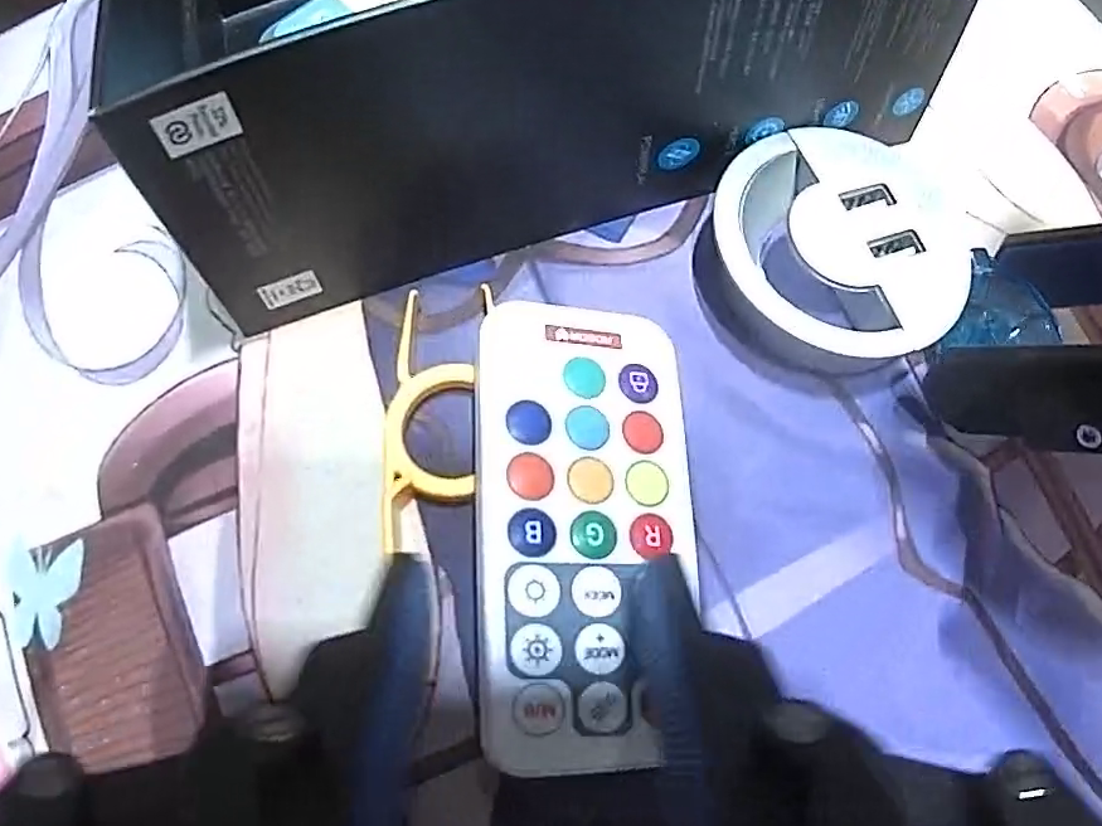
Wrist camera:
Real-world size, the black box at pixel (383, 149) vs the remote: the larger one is the black box.
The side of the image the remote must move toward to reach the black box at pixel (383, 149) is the left.
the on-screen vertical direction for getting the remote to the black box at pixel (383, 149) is up
